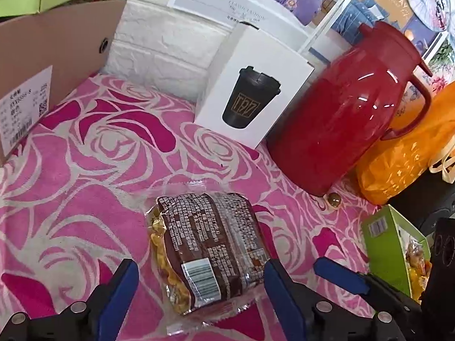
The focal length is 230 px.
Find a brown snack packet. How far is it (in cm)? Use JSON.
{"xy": [206, 253], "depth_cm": 14.6}
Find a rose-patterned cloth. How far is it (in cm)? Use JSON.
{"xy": [54, 220], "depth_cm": 13.7}
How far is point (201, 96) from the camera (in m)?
0.295
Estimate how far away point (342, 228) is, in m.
0.293
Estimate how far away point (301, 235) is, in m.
0.241
